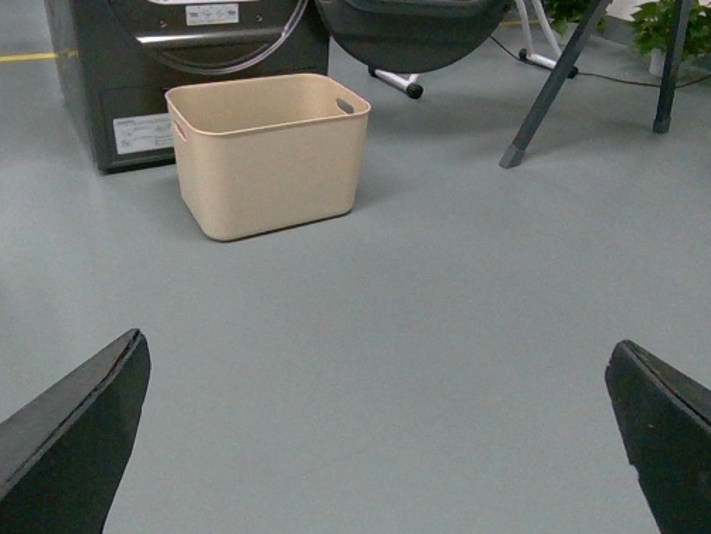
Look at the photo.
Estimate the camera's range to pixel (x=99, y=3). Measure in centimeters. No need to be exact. ~105 centimeters
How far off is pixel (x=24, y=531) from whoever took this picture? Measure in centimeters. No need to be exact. ~7 centimeters
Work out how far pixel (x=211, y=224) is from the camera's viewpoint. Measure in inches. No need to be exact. ~43 inches
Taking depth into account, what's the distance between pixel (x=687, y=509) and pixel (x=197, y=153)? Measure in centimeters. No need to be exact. ~102 centimeters
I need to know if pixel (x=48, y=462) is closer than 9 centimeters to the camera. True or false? True
